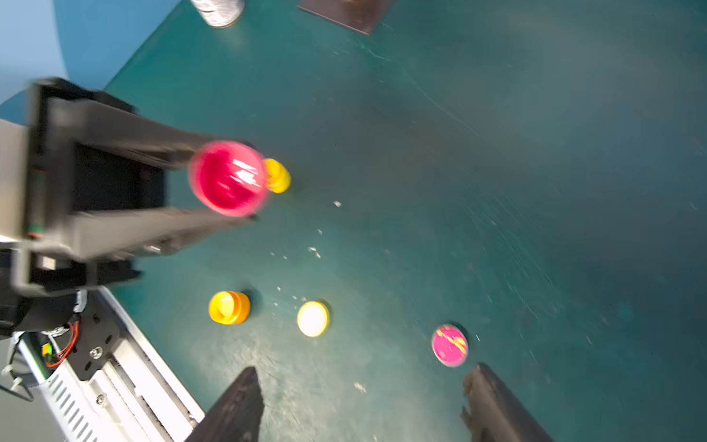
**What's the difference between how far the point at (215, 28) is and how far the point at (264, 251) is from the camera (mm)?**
The point at (215, 28) is 140mm farther back.

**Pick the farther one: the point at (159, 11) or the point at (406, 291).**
My answer is the point at (159, 11).

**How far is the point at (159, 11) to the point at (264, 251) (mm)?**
502mm

